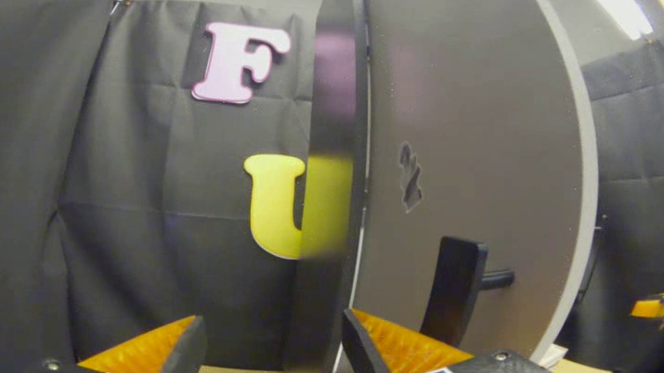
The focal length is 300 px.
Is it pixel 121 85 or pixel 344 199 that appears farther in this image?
pixel 121 85

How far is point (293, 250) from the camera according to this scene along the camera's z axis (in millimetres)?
877

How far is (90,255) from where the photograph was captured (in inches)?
24.64

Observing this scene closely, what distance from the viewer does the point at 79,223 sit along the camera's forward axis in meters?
0.617

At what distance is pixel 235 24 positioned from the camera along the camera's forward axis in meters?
0.917

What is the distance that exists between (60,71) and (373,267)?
3.206ft

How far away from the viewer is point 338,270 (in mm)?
385

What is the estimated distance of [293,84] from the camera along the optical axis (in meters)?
0.962

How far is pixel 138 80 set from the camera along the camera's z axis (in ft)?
2.492

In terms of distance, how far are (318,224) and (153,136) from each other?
24.27 inches

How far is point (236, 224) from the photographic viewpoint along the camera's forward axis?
2.747 ft

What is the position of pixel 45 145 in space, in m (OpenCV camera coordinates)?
(-0.752, -0.116, 0.506)

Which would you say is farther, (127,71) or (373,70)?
(127,71)

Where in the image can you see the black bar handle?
[452, 289]

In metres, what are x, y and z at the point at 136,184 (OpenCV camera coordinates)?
(-0.559, -0.001, 0.725)

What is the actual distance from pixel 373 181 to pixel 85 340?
3.299 ft

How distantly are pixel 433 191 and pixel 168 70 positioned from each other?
0.947 meters

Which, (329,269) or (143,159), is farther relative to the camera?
(143,159)
